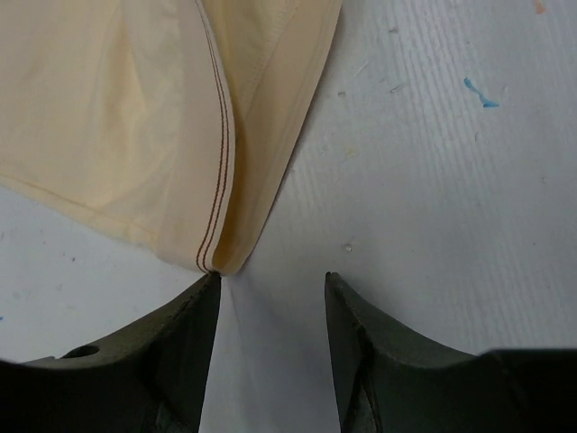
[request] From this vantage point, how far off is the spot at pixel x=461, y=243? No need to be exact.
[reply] 0.14 m
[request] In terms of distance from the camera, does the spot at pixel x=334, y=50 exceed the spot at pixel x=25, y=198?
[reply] No
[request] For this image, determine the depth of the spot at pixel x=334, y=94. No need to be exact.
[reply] 0.15 m
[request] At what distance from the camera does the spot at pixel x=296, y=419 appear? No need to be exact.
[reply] 0.16 m
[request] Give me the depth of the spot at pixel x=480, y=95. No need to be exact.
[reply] 0.14 m
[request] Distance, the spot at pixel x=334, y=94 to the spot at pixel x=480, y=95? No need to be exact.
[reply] 0.06 m
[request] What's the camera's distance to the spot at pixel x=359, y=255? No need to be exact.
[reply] 0.15 m
